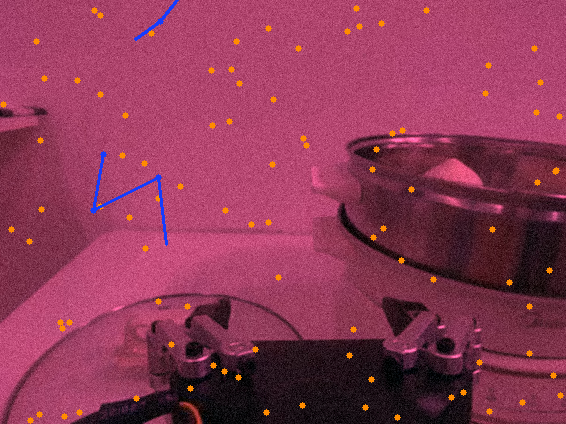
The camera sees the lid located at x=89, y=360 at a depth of 15.7 inches.
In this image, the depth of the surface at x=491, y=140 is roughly 18.9 inches.
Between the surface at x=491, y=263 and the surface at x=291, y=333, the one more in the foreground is the surface at x=491, y=263.
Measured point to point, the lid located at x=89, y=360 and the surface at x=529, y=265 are 16.4 inches apart.
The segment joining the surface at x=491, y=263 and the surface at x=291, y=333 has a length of 9.9 inches.
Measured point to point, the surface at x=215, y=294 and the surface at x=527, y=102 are 24.2 inches apart.
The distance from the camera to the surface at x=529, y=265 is 10.1 inches.
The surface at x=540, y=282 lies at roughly 10.2 inches from the camera.
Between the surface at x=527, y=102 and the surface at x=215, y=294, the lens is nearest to the surface at x=215, y=294.
